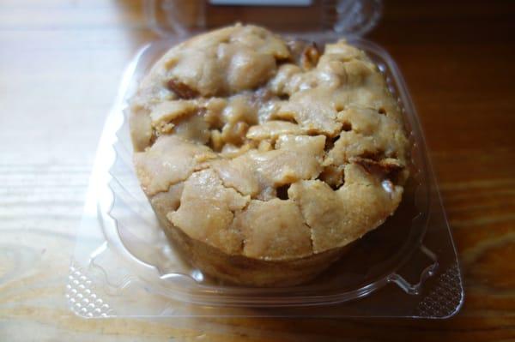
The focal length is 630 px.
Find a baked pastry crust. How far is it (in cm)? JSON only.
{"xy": [266, 153], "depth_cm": 22.0}
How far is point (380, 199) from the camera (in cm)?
21.6
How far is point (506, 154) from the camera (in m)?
0.291
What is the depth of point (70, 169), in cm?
28.9
